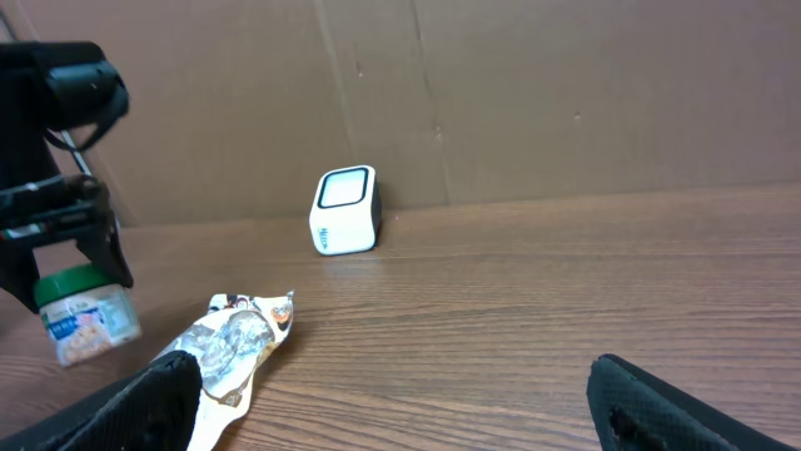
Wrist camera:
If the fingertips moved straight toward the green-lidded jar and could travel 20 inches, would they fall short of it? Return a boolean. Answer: false
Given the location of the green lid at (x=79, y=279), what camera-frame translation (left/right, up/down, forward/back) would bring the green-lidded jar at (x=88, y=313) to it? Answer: left: 0.4 inches, then up: 1.1 inches, then forward: 0.1 inches
